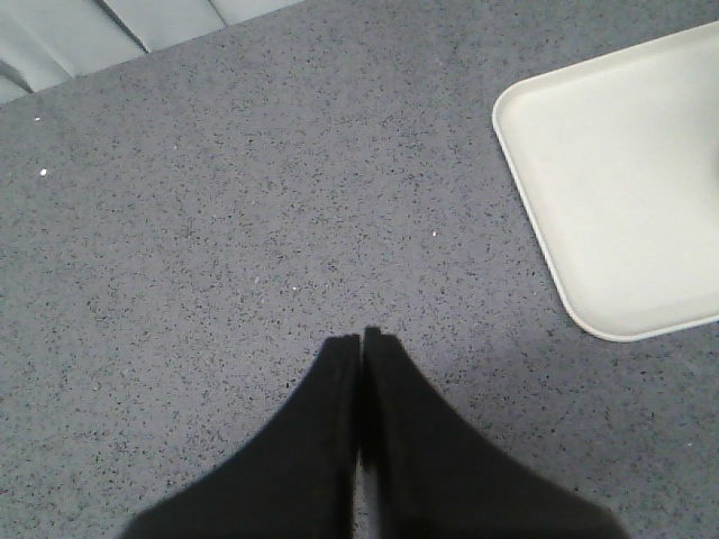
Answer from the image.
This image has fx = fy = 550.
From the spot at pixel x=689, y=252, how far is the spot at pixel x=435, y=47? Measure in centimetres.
27.0 cm or so.
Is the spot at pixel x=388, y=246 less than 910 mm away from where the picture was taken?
Yes.
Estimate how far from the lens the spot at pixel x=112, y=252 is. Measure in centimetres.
Looks like 48.0 cm.
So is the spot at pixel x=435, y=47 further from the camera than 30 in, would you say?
No.
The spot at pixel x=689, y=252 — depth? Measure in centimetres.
36.2 cm.
